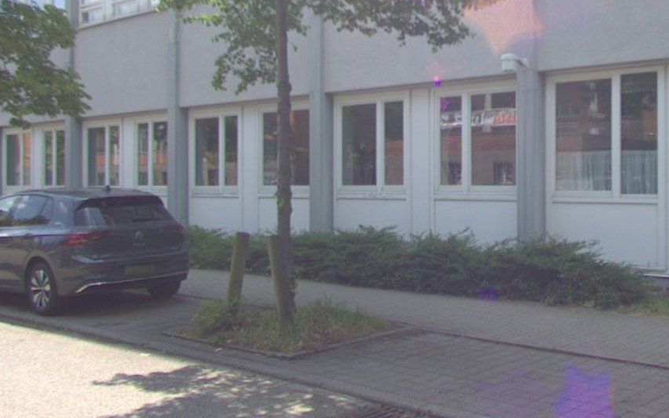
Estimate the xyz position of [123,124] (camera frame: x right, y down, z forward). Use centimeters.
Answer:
(-507, -202, 2004)

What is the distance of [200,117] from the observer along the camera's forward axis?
58.3ft

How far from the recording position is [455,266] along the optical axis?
1001 centimetres

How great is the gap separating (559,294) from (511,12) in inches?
187

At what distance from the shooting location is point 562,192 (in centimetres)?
1133

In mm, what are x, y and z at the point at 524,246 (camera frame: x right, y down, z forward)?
(2843, 546, 11423)

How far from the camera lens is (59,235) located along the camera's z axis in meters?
9.57

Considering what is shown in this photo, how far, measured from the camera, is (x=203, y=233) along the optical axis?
1503 centimetres

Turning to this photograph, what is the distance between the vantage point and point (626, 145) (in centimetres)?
1056

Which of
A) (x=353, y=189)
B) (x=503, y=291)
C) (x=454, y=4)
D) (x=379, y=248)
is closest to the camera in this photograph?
(x=454, y=4)

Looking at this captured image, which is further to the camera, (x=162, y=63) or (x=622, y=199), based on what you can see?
(x=162, y=63)

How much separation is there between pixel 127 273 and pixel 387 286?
3321mm

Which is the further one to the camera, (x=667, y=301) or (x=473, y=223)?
(x=473, y=223)

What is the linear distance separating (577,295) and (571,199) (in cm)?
271

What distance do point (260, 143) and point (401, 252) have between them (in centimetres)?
530

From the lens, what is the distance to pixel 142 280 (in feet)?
32.2

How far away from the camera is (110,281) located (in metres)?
9.59

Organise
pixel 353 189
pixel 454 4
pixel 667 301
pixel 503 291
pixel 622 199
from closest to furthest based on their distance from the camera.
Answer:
pixel 454 4 → pixel 667 301 → pixel 503 291 → pixel 622 199 → pixel 353 189

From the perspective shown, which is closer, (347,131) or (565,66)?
(565,66)

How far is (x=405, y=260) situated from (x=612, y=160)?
327cm

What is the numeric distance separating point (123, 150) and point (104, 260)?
1100 cm

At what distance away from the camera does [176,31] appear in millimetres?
17869

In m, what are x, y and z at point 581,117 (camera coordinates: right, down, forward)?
(4.18, -1.49, 12.72)
